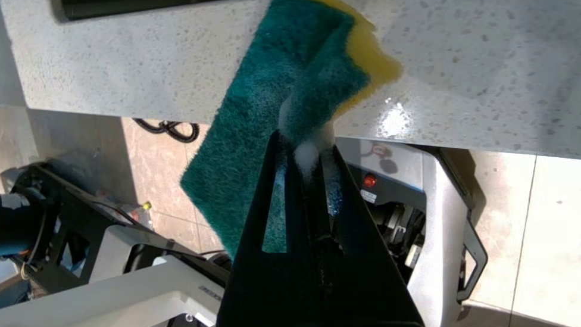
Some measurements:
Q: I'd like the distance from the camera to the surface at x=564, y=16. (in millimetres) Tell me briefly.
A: Looking through the camera, the surface at x=564, y=16 is about 196 millimetres away.
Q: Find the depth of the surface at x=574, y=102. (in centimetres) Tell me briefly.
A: The distance from the camera to the surface at x=574, y=102 is 20.6 centimetres.
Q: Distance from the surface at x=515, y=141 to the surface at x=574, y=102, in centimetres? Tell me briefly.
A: Between the surface at x=574, y=102 and the surface at x=515, y=141, the distance is 3.3 centimetres.
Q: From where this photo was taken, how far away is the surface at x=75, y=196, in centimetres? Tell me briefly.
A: The surface at x=75, y=196 lies at roughly 52.9 centimetres from the camera.
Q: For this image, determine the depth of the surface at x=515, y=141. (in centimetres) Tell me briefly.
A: In this image, the depth of the surface at x=515, y=141 is roughly 22.5 centimetres.
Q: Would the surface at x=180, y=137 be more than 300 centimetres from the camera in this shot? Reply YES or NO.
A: NO
